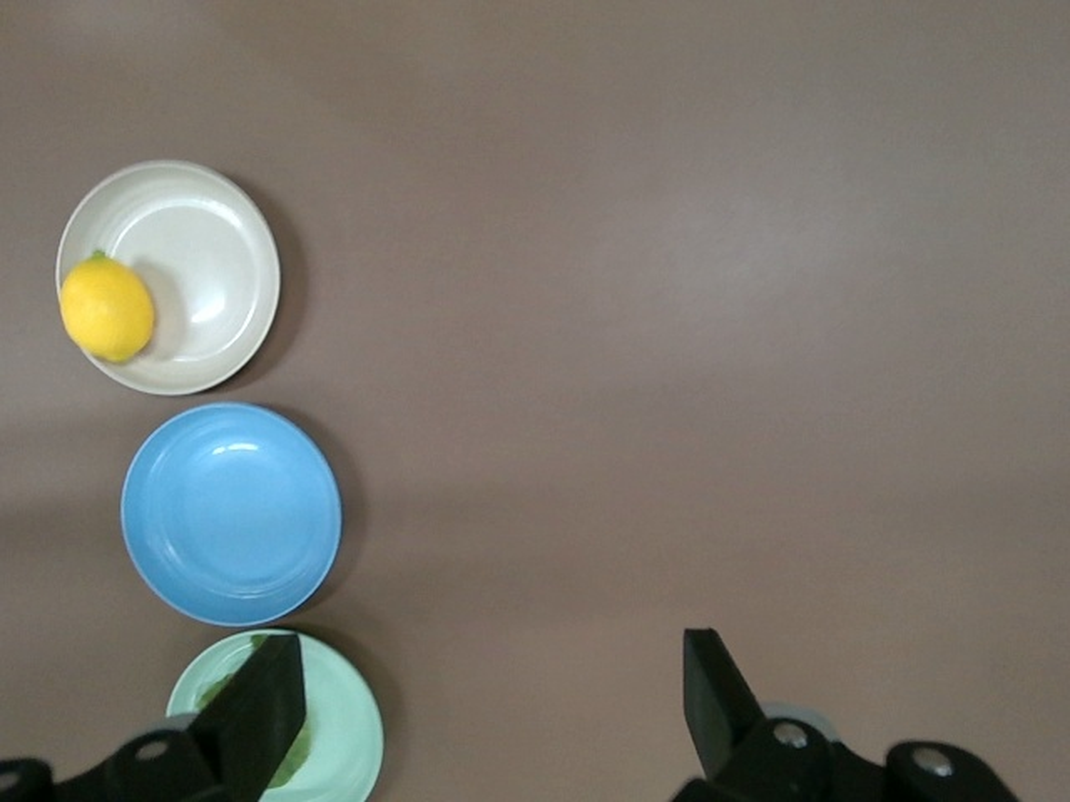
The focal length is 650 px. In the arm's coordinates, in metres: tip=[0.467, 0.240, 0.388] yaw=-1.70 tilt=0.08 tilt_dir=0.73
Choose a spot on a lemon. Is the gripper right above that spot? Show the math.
Lemon: pixel (106, 309)
Spot straight below the gripper: (549, 452)
Gap right in the picture ≈ -0.319 m
Gap up in the picture ≈ 0.114 m
Picture right, in the arm's axes = (cos(yaw), sin(yaw)) = (cos(-1.70), sin(-1.70)) = (-0.129, -0.992)
Picture up, in the arm's axes = (-sin(yaw), cos(yaw)) = (0.992, -0.129)
Move = gap right × picture right + gap up × picture up = -0.319 × (-0.129, -0.992) + 0.114 × (0.992, -0.129) = (0.154, 0.302) m
New position = tip + move = (0.467, 0.240) + (0.154, 0.302) = (0.621, 0.542) m
Length of the move = √(0.154² + 0.302²) = 0.339 m
Lined up (within 0.02 m)? 0.339 ≥ 0.02, so no
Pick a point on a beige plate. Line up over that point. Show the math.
Beige plate: pixel (208, 253)
Spot straight below the gripper: (549, 452)
Gap right in the picture ≈ -0.261 m
Gap up in the picture ≈ 0.159 m
Picture right, in the arm's axes = (cos(yaw), sin(yaw)) = (cos(-1.70), sin(-1.70)) = (-0.129, -0.992)
Picture up, in the arm's axes = (-sin(yaw), cos(yaw)) = (0.992, -0.129)
Move = gap right × picture right + gap up × picture up = -0.261 × (-0.129, -0.992) + 0.159 × (0.992, -0.129) = (0.191, 0.238) m
New position = tip + move = (0.467, 0.240) + (0.191, 0.238) = (0.658, 0.478) m
Length of the move = √(0.191² + 0.238²) = 0.305 m
Lined up to begin with (within 0.02 m)? 0.305 ≥ 0.02, so no
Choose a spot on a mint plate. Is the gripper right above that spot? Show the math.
Mint plate: pixel (348, 736)
Spot straight below the gripper: (549, 452)
Gap right in the picture ≈ -0.168 m
Gap up in the picture ≈ -0.234 m
Picture right, in the arm's axes = (cos(yaw), sin(yaw)) = (cos(-1.70), sin(-1.70)) = (-0.129, -0.992)
Picture up, in the arm's axes = (-sin(yaw), cos(yaw)) = (0.992, -0.129)
Move = gap right × picture right + gap up × picture up = -0.168 × (-0.129, -0.992) + (-0.234) × (0.992, -0.129) = (-0.210, 0.197) m
New position = tip + move = (0.467, 0.240) + (-0.210, 0.197) = (0.257, 0.437) m
Length of the move = √((-0.210)² + 0.197²) = 0.288 m
Lined up (within 0.02 m)? 0.288 ≥ 0.02, so no
